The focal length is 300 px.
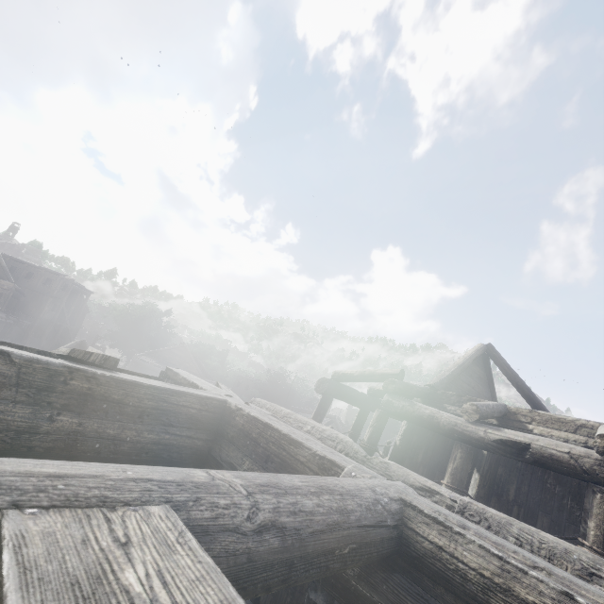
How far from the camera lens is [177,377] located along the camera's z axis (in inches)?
199

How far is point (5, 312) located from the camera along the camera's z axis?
105ft

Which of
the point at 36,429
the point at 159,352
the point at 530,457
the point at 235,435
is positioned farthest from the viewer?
the point at 159,352

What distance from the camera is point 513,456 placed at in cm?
624

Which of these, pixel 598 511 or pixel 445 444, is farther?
pixel 445 444

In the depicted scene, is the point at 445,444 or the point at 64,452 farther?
the point at 445,444

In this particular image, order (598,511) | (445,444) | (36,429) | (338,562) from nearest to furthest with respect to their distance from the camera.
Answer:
(338,562) < (36,429) < (598,511) < (445,444)

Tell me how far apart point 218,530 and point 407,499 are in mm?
1587

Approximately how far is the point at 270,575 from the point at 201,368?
187 feet

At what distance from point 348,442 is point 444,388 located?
8.10 metres

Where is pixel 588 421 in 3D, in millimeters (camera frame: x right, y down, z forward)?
(6891, 2872, 7266)

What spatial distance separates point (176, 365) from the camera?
4062 centimetres

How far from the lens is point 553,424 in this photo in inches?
302

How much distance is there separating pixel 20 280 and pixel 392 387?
47.1m

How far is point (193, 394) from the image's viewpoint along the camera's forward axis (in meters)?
3.60

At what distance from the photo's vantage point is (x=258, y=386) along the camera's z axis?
43.9 m

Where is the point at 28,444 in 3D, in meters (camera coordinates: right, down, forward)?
(-2.30, 1.19, 2.54)

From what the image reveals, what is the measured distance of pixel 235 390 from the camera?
159ft

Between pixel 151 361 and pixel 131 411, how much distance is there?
3975 cm

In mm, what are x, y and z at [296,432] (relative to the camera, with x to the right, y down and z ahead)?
(-56, 1412, 3262)

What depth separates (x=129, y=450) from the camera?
10.1ft

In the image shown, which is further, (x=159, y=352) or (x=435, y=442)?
(x=159, y=352)

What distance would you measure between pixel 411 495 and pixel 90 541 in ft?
6.99
